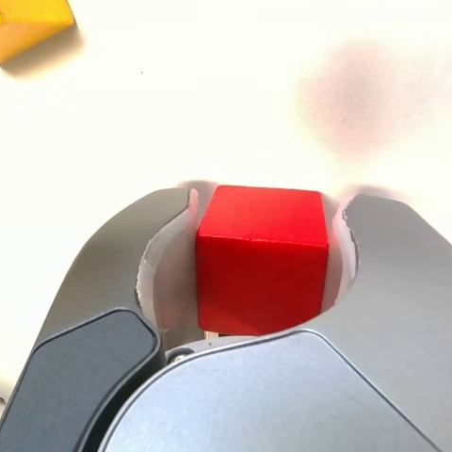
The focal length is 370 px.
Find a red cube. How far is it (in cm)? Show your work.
Pixel: (263, 239)
Endpoints: (196, 258), (326, 264)
Size in the image = √((326 - 196)² + (264 - 258)²) = 130 px
Physical size ≈ 3.9 cm
Distance = focal length × physical size / size in the image = 370 × 3.9 / 130 = 11.1 cm
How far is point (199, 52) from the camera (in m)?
0.126
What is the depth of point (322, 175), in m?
0.137
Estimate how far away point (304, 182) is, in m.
0.139
